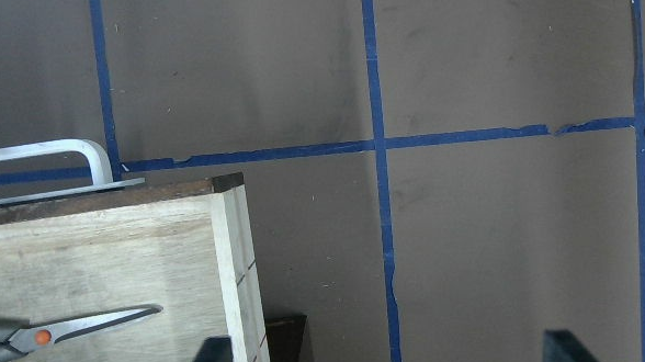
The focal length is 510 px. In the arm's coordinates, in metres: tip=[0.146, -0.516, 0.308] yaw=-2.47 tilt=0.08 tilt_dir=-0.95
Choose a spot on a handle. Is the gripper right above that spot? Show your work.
Handle: at (101, 174)
Spot straight below the gripper: (362, 213)
Error right in the picture ≈ -0.163 m
Error up in the picture ≈ 0.049 m
Picture right, in the arm's axes = (cos(yaw), sin(yaw)) = (cos(-2.47), sin(-2.47)) = (-0.783, -0.622)
Picture up, in the arm's axes = (-sin(yaw), cos(yaw)) = (0.622, -0.783)
Move = error right × picture right + error up × picture up = -0.163 × (-0.783, -0.622) + 0.049 × (0.622, -0.783) = (0.158, 0.063) m
Goal = tip + move = (0.146, -0.516) + (0.158, 0.063) = (0.304, -0.453) m
Length of the move = √(0.158² + 0.063²) = 0.170 m
Lined up (within 0.02 m)? 0.170 ≥ 0.02, so no
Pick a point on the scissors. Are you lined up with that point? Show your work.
Scissors: at (17, 338)
Spot straight below the gripper: (362, 213)
Error right in the picture ≈ -0.240 m
Error up in the picture ≈ -0.063 m
Picture right, in the arm's axes = (cos(yaw), sin(yaw)) = (cos(-2.47), sin(-2.47)) = (-0.783, -0.622)
Picture up, in the arm's axes = (-sin(yaw), cos(yaw)) = (0.622, -0.783)
Move = error right × picture right + error up × picture up = -0.240 × (-0.783, -0.622) + (-0.063) × (0.622, -0.783) = (0.149, 0.199) m
Goal = tip + move = (0.146, -0.516) + (0.149, 0.199) = (0.295, -0.317) m
Length of the move = √(0.149² + 0.199²) = 0.249 m
Lined up (within 0.02 m)? 0.249 ≥ 0.02, so no
